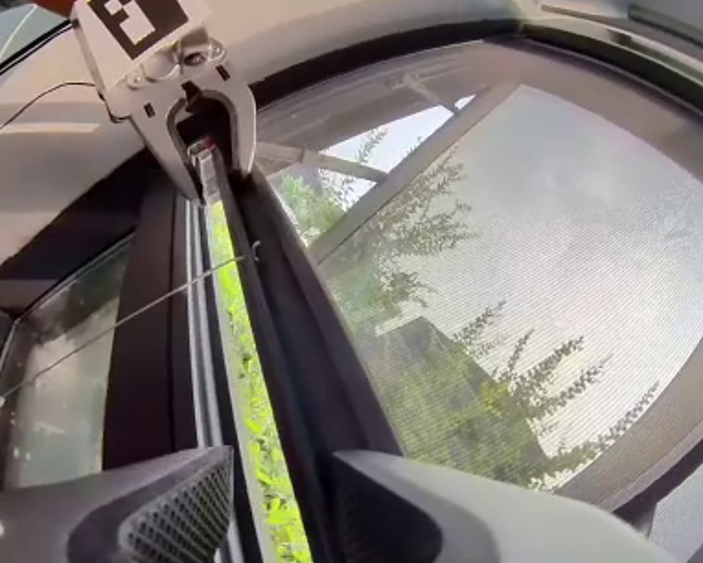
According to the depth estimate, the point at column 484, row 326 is 0.414 metres from the camera.
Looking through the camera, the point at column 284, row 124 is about 0.436 metres away.
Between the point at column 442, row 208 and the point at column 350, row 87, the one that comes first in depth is the point at column 350, row 87.
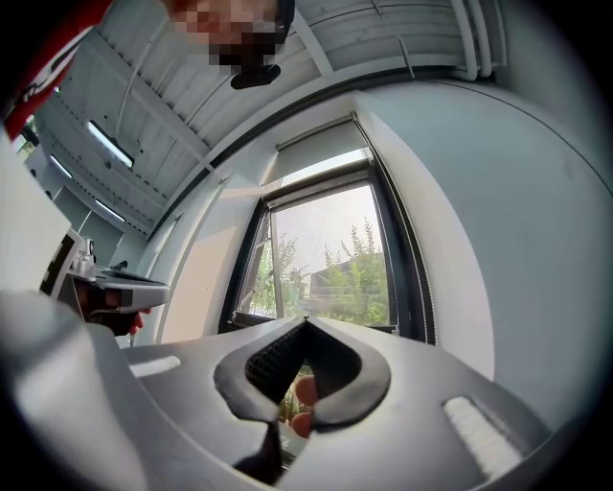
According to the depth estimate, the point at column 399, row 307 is 0.325 metres from the camera.
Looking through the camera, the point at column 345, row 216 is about 0.767 metres away.
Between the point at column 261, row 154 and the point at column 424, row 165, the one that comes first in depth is the point at column 424, row 165.
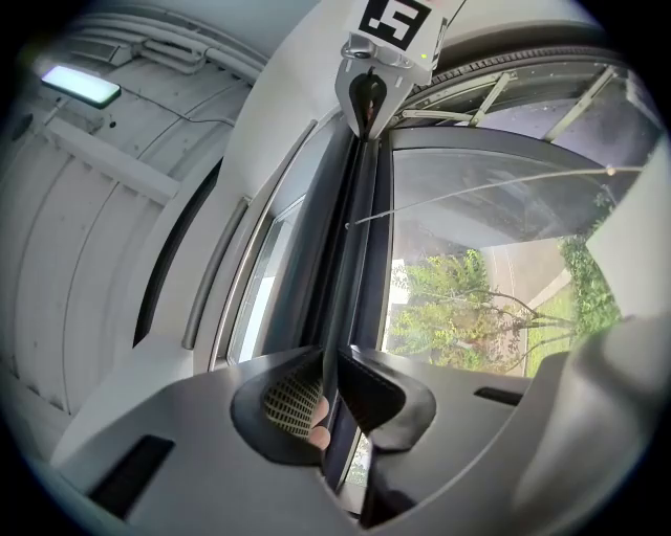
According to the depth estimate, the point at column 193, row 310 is 0.490 metres from the camera.
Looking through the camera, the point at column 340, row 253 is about 0.156 metres away.
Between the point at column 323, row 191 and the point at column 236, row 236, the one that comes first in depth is the point at column 323, row 191.
